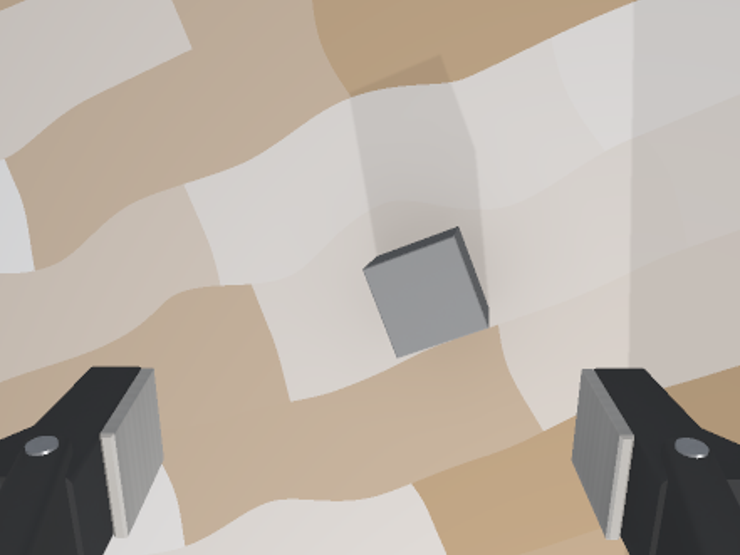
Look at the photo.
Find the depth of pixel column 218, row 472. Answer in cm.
27.3 centimeters

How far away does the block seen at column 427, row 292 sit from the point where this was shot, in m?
0.219 meters

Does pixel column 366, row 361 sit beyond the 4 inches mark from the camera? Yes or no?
Yes

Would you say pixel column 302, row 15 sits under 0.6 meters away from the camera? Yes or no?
Yes

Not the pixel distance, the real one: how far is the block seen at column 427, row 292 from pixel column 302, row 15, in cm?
10.0 centimeters

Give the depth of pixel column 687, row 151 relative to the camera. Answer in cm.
22.9 centimeters

